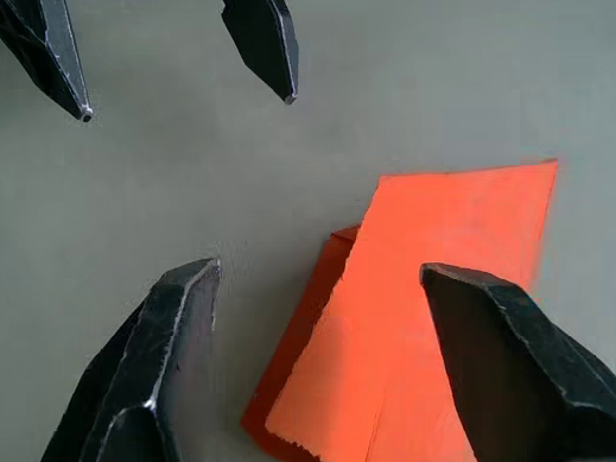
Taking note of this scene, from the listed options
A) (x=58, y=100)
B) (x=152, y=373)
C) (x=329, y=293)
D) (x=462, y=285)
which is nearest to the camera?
(x=152, y=373)

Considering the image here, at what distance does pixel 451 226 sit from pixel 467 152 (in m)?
0.042

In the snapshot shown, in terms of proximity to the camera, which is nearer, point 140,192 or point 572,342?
point 572,342

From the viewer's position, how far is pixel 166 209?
188mm

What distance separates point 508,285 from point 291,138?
14.1 cm

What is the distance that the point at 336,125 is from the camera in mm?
206

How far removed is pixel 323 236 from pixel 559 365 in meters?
0.117

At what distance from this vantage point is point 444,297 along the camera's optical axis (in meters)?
0.097

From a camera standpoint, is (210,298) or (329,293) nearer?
(210,298)

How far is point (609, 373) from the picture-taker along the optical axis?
6.5cm

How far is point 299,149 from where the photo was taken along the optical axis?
201 millimetres

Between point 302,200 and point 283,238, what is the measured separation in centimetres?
1.9

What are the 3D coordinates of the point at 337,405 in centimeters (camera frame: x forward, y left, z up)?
(12.7, -0.8, -4.7)

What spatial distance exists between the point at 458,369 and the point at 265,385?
7.6 centimetres

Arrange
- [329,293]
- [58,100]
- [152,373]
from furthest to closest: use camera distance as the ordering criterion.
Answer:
1. [329,293]
2. [58,100]
3. [152,373]

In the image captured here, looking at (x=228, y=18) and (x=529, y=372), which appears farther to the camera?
(x=228, y=18)

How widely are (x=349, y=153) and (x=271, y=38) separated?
5.7cm

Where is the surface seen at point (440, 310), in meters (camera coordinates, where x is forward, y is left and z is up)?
(0.098, -0.028, -0.017)

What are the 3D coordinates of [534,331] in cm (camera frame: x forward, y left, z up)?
(6.9, -3.3, -1.5)

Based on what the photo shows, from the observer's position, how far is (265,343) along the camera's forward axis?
15.6cm

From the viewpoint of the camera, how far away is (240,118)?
0.212 meters

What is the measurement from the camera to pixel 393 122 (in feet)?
0.672

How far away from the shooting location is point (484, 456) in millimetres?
79
